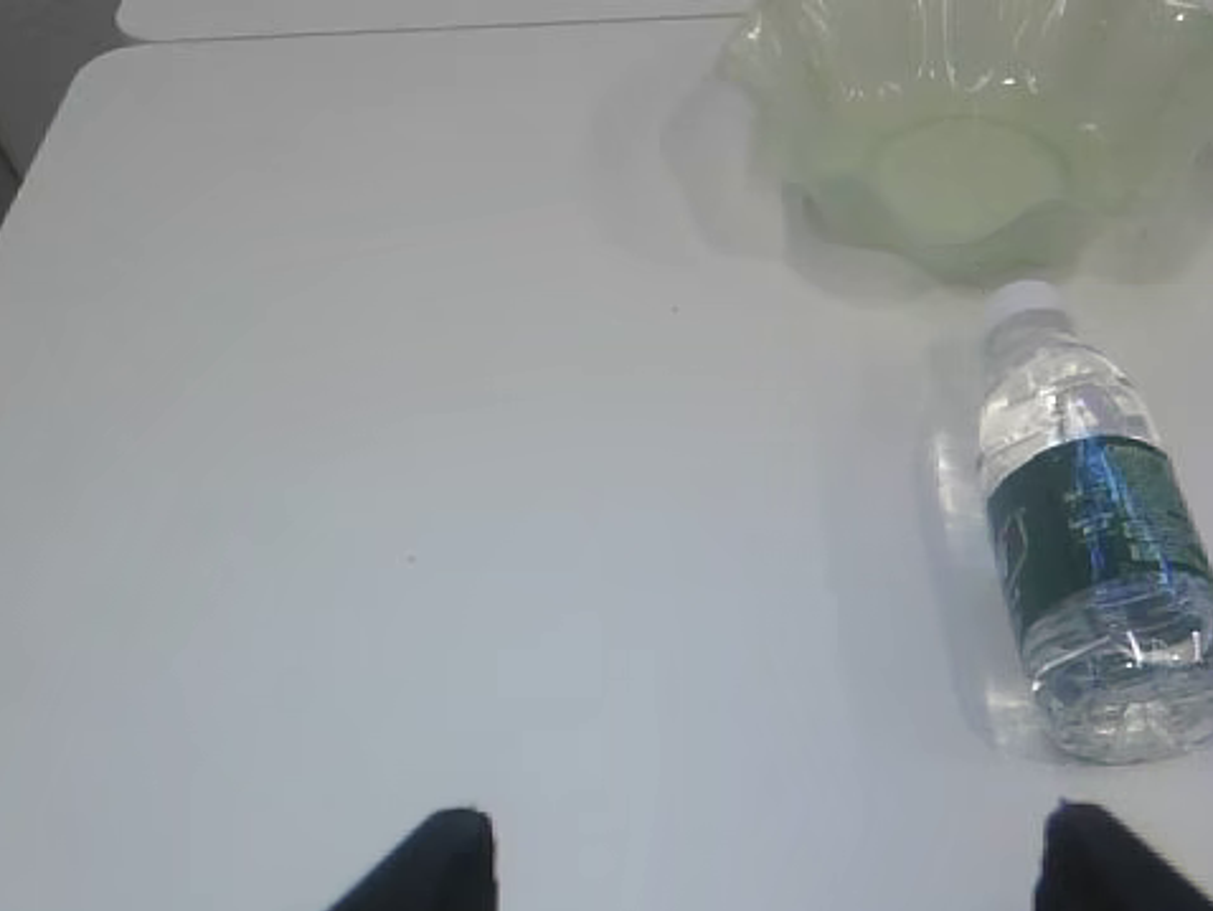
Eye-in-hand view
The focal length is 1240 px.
Q: i wonder if the bottle is wider than 1 in
A: yes
